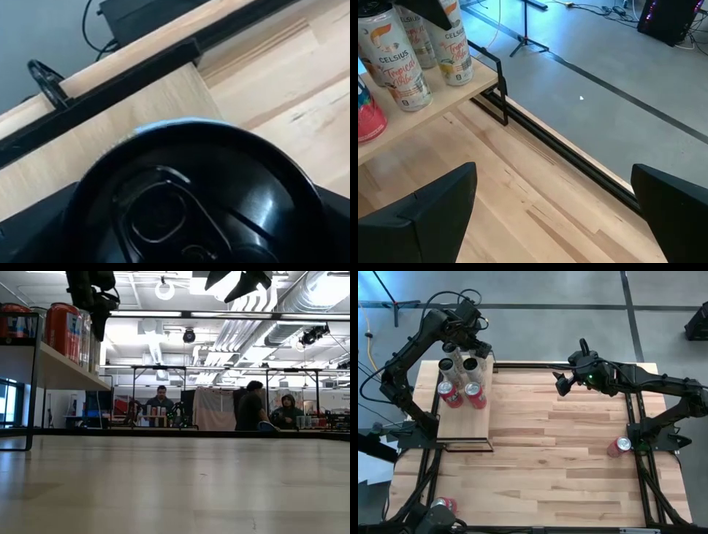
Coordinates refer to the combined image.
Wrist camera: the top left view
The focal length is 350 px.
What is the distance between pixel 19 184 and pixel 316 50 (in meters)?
0.319

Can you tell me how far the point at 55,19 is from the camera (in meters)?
1.243

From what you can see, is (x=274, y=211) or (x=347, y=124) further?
(x=347, y=124)

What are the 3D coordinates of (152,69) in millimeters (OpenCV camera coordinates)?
(-14, -39, 220)

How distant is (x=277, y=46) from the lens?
37.5cm

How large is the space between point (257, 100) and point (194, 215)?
30.3 centimetres

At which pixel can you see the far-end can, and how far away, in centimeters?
(193,223), 8.6 centimeters

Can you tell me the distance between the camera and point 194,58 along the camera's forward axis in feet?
0.684

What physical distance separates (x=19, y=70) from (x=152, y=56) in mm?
1063

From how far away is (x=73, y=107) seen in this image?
21.8cm

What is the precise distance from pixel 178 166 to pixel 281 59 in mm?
318

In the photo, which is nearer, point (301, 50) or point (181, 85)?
point (181, 85)

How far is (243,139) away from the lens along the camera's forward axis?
9.2 centimetres

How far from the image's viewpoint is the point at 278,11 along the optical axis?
14.73 inches

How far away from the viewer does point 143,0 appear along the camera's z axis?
0.744 meters

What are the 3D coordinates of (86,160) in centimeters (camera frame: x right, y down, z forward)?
(-5.6, 1.8, 22.0)

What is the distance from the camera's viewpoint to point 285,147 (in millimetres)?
373

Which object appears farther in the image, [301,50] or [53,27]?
[53,27]
